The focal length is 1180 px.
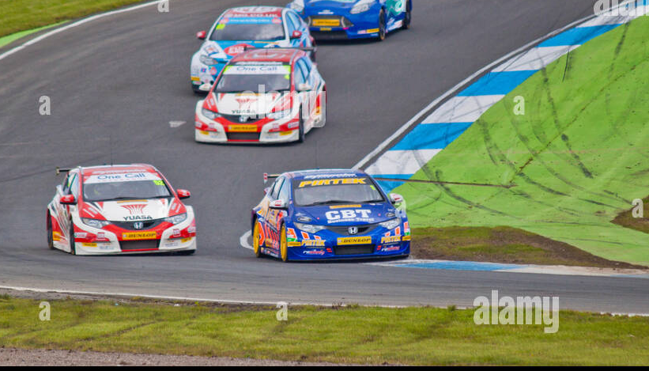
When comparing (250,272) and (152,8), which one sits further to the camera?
(152,8)

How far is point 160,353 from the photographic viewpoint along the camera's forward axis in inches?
397

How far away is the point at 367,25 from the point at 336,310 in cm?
1777

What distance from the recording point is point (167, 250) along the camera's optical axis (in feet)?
54.5

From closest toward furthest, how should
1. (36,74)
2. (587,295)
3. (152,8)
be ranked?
(587,295)
(36,74)
(152,8)

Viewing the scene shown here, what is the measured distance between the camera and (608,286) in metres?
13.4

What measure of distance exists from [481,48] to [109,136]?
9.71 m

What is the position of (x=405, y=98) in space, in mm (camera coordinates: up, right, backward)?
(1860, 1723, -25323)

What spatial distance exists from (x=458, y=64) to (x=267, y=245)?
39.9ft

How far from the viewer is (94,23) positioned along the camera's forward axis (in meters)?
32.2

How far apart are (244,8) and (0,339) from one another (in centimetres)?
1712

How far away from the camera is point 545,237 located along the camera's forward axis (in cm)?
1730

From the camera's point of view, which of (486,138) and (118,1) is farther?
(118,1)

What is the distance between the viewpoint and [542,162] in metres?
21.5

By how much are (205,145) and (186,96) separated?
3.42m

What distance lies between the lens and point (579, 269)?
48.9 feet

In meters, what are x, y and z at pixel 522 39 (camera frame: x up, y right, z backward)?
(3.50, 4.75, -28.53)

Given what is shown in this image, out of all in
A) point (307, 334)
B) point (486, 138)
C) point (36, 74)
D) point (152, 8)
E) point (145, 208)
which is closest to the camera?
point (307, 334)

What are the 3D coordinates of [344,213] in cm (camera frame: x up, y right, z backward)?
(-39, 27, -1617)

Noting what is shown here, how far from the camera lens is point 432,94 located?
1003 inches

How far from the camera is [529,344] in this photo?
10.3 m

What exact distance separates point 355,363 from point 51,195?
1165 cm
